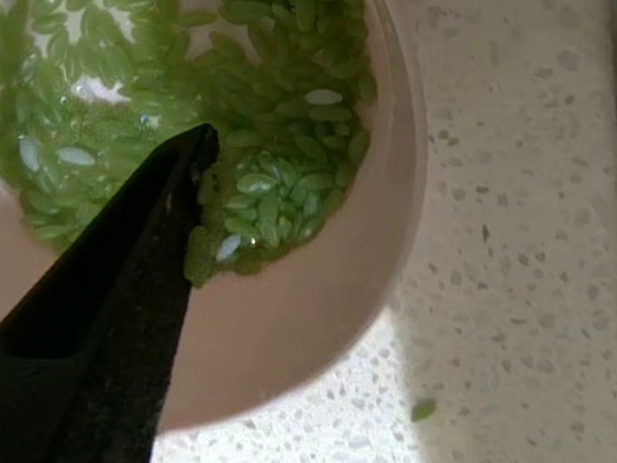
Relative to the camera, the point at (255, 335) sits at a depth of 16.9 cm.
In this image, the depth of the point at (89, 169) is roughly 17.8 cm.
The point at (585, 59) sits 14.1 cm from the camera.
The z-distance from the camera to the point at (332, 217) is 16.8 cm.
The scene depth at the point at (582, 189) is 15.2 cm.
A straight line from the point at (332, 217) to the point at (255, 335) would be 3.2 cm long.
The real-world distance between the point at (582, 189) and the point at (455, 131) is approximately 3.1 cm.
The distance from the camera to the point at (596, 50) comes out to 14.0 cm.
